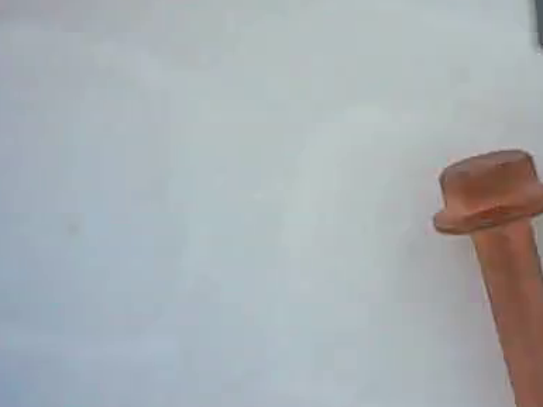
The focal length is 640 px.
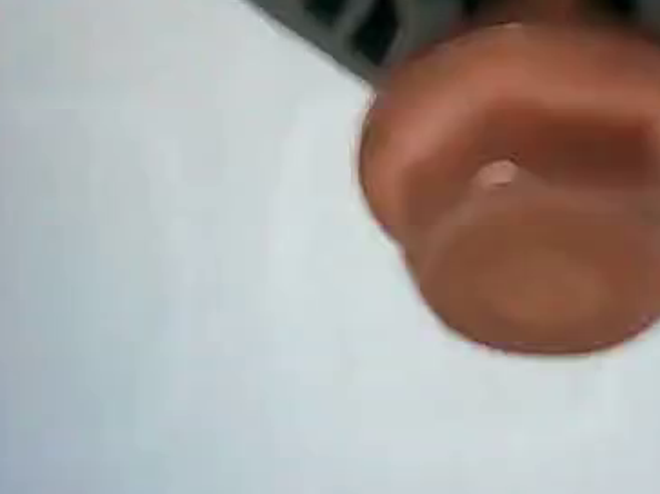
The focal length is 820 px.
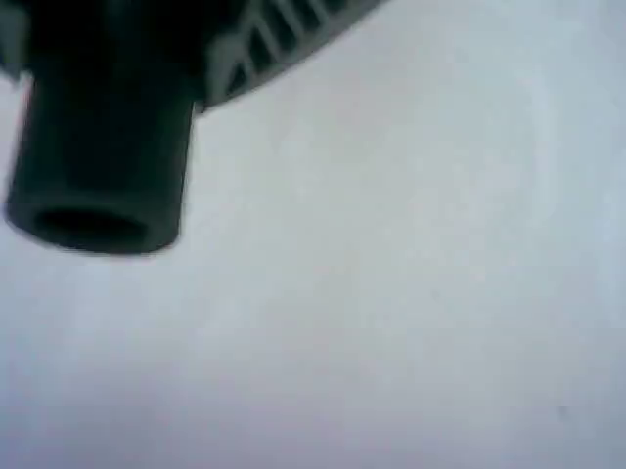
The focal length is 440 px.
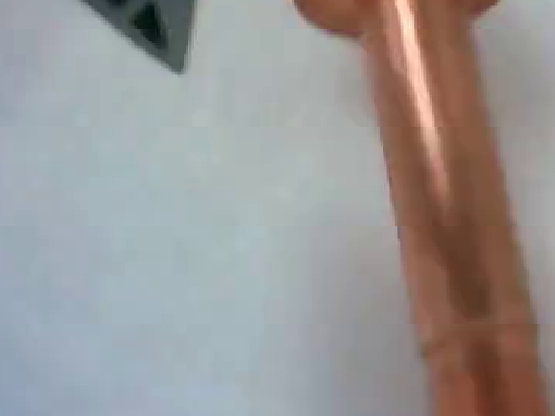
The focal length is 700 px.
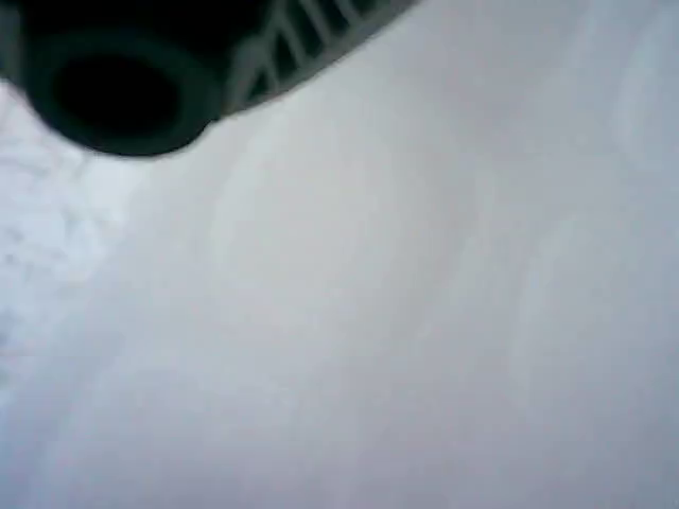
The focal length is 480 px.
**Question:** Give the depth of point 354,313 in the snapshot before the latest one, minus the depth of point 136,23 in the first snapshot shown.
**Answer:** -2.3 inches

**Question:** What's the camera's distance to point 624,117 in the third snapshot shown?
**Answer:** Approximately 6.6 inches

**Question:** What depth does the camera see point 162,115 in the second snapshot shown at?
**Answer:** Approximately 10.2 inches

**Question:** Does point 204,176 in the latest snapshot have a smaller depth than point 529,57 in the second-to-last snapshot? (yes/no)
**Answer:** No

